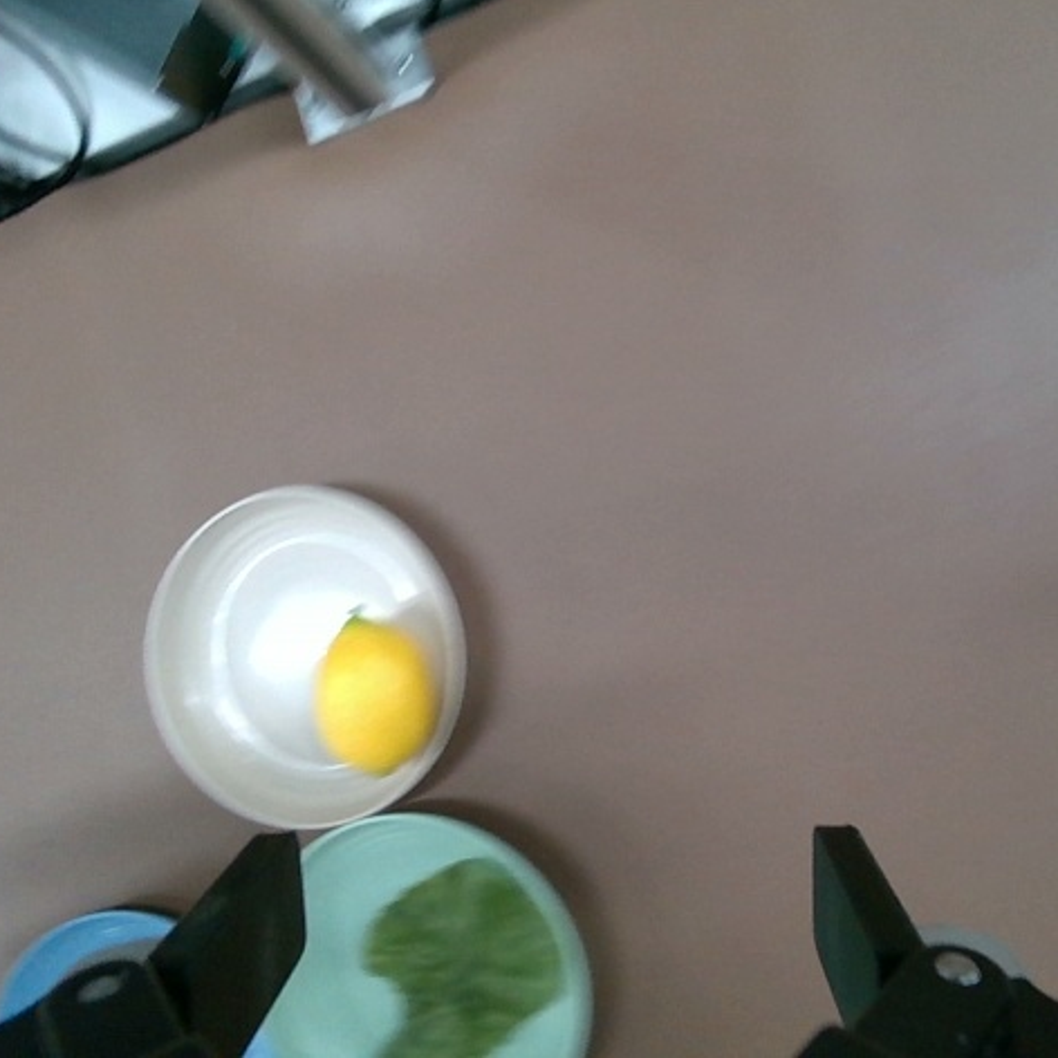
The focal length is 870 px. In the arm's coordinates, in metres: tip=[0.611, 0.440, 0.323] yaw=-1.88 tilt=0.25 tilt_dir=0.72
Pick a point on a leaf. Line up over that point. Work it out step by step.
Leaf: at (467, 947)
Going straight down, the gripper lands at: (720, 635)
Error right in the image ≈ -0.149 m
Error up in the image ≈ -0.182 m
Image right, in the arm's axes = (cos(yaw), sin(yaw)) = (cos(-1.88), sin(-1.88)) = (-0.304, -0.953)
Image up, in the arm's axes = (-sin(yaw), cos(yaw)) = (0.953, -0.304)
Move = error right · image right + error up · image up = -0.149 · (-0.304, -0.953) + (-0.182) · (0.953, -0.304) = (-0.128, 0.197) m
New position = tip + move = (0.611, 0.440) + (-0.128, 0.197) = (0.483, 0.637) m
Length of the move = √((-0.128)² + 0.197²) = 0.235 m
Lined up already (within 0.02 m)? 0.235 ≥ 0.02, so no
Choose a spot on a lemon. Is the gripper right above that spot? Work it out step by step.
Lemon: at (377, 709)
Going straight down, the gripper lands at: (720, 635)
Error right in the image ≈ -0.174 m
Error up in the image ≈ -0.034 m
Image right, in the arm's axes = (cos(yaw), sin(yaw)) = (cos(-1.88), sin(-1.88)) = (-0.304, -0.953)
Image up, in the arm's axes = (-sin(yaw), cos(yaw)) = (0.953, -0.304)
Move = error right · image right + error up · image up = -0.174 · (-0.304, -0.953) + (-0.034) · (0.953, -0.304) = (0.020, 0.176) m
New position = tip + move = (0.611, 0.440) + (0.020, 0.176) = (0.631, 0.616) m
Length of the move = √(0.020² + 0.176²) = 0.177 m
Lined up (within 0.02 m)? 0.177 ≥ 0.02, so no
